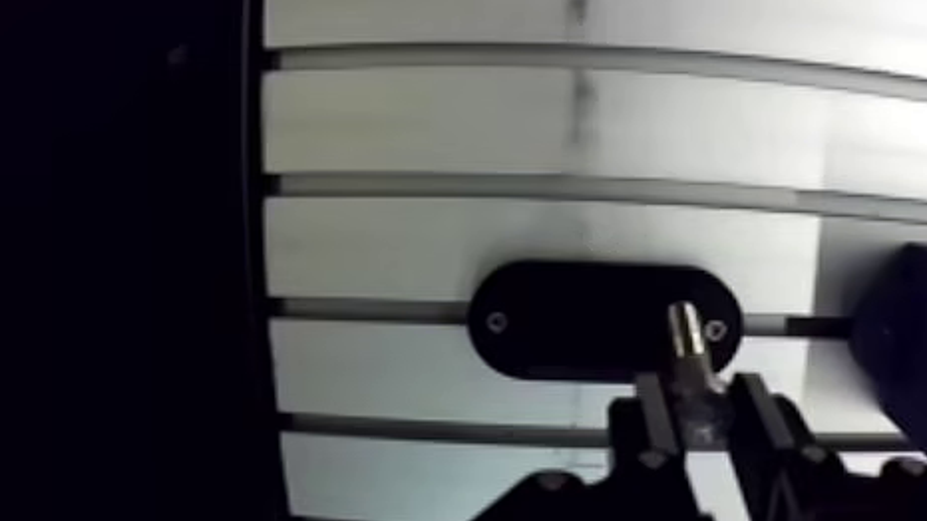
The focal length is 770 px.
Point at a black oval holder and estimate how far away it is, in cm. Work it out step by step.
Location: (567, 317)
Endpoints: (468, 317), (740, 328)
Apparent span = sqrt((740 - 468)**2 + (328 - 317)**2) = 272 px
Real span ~ 10.3 cm
Depth = focal length * real span / apparent span = 770 * 10.3 / 272 = 29.2 cm
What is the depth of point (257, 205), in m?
0.28
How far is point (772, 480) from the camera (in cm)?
14.1
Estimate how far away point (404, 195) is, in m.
0.29
